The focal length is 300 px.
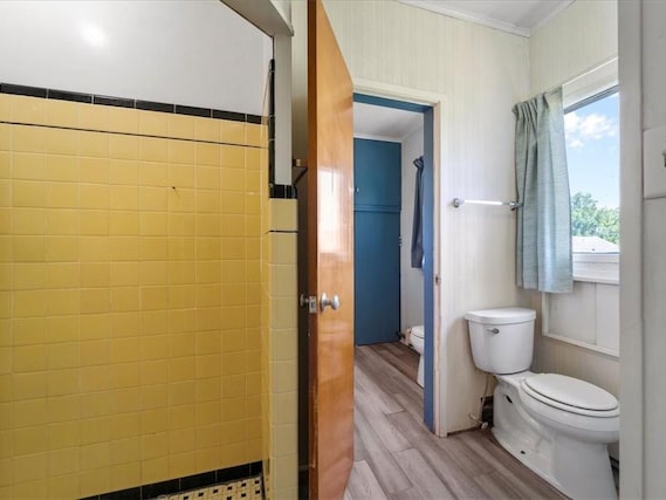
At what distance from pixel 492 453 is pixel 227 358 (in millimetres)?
1461

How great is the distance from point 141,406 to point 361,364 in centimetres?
187

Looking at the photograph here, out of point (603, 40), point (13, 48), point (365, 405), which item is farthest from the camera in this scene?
point (365, 405)

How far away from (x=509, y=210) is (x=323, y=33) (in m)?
1.52

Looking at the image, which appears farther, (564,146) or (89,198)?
(564,146)

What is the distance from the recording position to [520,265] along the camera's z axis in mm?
1860

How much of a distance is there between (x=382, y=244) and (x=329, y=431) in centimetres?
253

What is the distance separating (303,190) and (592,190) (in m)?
1.63

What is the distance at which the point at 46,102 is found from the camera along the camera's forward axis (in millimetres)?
1233

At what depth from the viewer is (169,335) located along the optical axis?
1.37 metres

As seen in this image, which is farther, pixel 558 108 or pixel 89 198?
pixel 558 108

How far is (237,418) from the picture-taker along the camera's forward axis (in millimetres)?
1444

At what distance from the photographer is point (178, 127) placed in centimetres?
138

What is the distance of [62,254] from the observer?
4.11 ft

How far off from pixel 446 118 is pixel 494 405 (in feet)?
5.68

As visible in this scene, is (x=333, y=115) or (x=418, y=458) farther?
(x=418, y=458)

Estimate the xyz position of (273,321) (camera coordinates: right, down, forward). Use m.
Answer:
(-0.19, 0.23, 1.00)

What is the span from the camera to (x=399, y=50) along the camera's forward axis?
1674mm

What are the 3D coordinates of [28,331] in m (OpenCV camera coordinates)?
(-1.18, 0.32, 1.22)

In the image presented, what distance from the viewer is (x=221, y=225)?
1432mm

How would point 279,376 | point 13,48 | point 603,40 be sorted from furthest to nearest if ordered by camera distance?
point 603,40 > point 13,48 > point 279,376

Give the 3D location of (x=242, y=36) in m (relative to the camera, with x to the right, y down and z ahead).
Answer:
(-0.43, -1.02, 1.46)

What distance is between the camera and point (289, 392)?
3.29 ft
